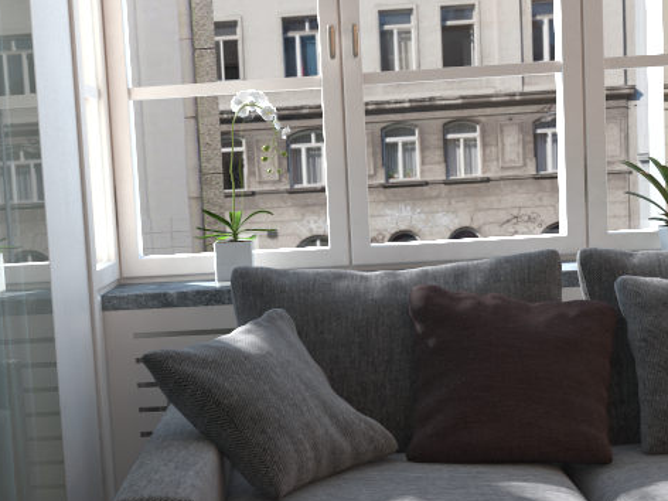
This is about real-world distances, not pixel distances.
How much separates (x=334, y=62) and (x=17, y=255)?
58.1 inches

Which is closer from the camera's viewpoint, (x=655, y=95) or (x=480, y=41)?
(x=655, y=95)

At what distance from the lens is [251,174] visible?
200ft

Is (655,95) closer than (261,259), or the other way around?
(261,259)

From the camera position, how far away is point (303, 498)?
259 cm

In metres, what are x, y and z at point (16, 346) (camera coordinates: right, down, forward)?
(-0.62, 0.19, 2.41)

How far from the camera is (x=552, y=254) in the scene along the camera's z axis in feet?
10.4

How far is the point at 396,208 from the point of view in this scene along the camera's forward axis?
59.3 m

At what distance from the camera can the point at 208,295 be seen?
340 centimetres

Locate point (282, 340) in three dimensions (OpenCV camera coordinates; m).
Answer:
(-0.12, 0.21, 2.91)

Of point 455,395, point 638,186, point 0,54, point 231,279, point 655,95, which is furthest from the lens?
point 638,186

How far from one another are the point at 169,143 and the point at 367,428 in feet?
193

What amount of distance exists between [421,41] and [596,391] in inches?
2232

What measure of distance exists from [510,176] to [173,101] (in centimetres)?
1643

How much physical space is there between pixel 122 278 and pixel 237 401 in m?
1.18

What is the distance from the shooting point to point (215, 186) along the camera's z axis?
6040 centimetres

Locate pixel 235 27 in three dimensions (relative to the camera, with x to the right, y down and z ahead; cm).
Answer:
(-477, -1072, 6078)

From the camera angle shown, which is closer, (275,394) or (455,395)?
(275,394)

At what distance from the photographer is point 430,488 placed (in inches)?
103

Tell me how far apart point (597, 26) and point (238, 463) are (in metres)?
1.79

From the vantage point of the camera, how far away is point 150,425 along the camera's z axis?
11.2ft

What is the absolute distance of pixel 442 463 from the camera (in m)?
2.84

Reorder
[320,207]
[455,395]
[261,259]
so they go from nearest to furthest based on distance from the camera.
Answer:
[455,395], [261,259], [320,207]
